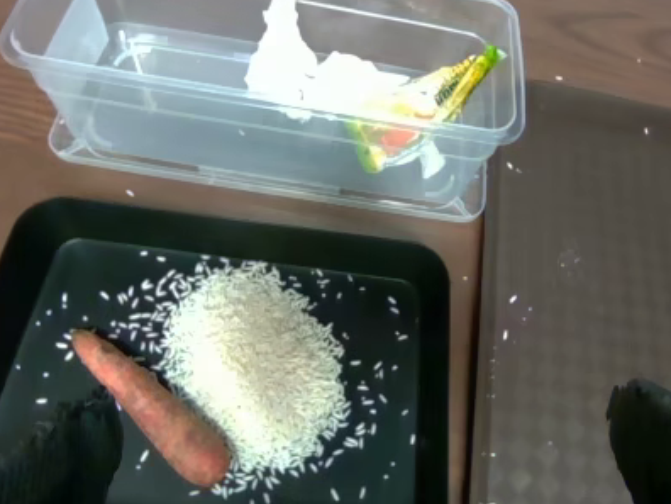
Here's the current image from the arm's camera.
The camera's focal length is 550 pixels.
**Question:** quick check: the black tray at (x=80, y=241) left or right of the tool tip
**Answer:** Left.

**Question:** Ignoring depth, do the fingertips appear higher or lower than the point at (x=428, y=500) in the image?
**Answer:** Higher.

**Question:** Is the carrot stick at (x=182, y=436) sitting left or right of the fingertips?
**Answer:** Left.

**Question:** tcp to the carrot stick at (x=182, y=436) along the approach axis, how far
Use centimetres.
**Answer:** 14.5 centimetres.

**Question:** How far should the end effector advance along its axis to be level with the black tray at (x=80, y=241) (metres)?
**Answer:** 0.255 metres.

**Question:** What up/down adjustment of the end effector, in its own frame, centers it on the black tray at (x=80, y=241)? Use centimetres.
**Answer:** Down 10.7 centimetres.

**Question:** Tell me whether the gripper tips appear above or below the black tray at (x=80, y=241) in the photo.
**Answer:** Below.

